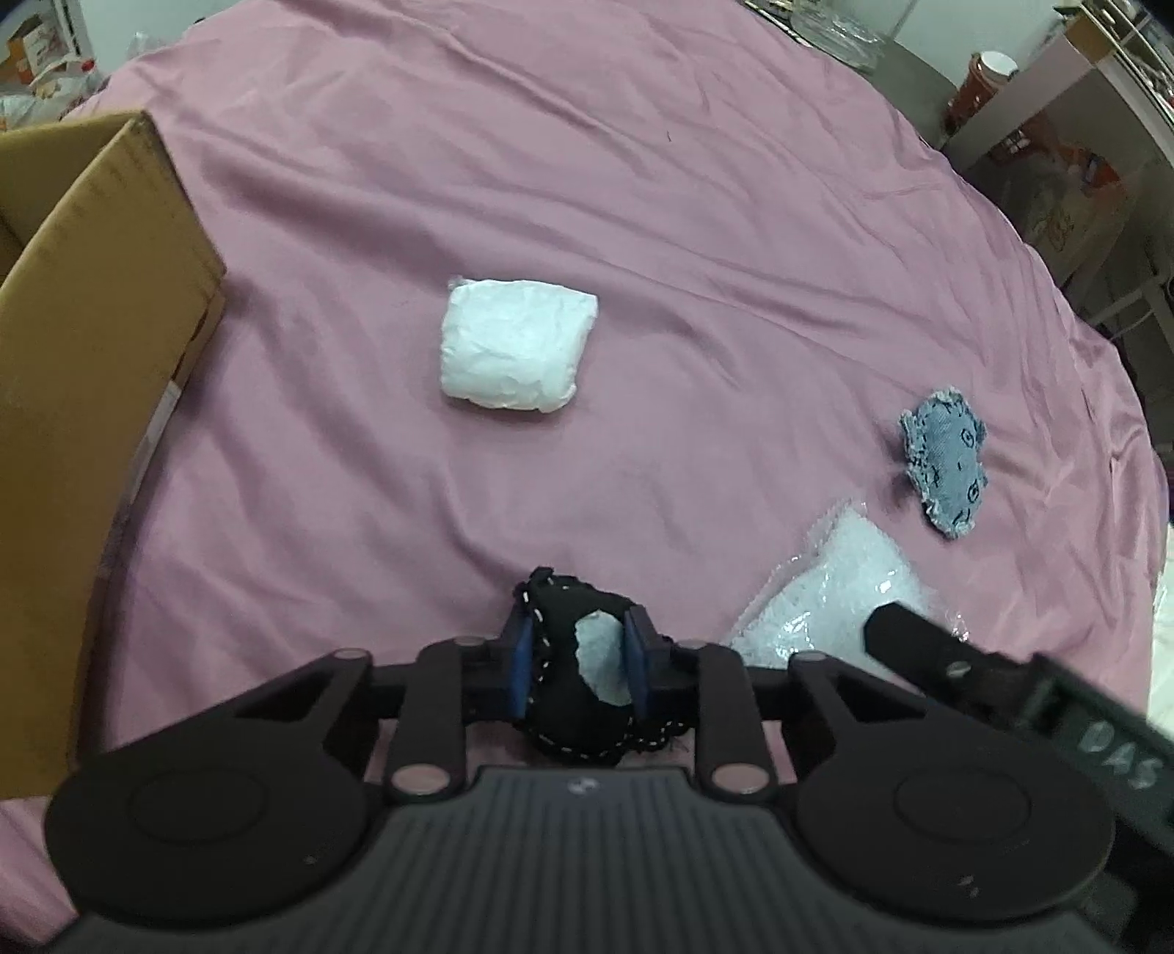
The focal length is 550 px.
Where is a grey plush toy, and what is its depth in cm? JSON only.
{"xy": [943, 432], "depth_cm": 19.7}
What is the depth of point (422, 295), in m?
0.181
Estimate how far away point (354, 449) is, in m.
0.161
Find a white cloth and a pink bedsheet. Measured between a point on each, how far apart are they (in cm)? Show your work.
White cloth: pixel (511, 339), depth ≈ 15.3 cm
Pink bedsheet: pixel (792, 269), depth ≈ 23.2 cm
Offset across the image ≈ 13.5 cm
Depth offset = 23.2 − 15.3 = 7.9 cm
Total distance = √(offset across the image² + depth offset²) = √(13.5² + 7.9²) = 15.6 cm
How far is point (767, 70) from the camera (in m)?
0.290
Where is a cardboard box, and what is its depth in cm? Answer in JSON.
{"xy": [132, 329], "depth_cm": 11.3}
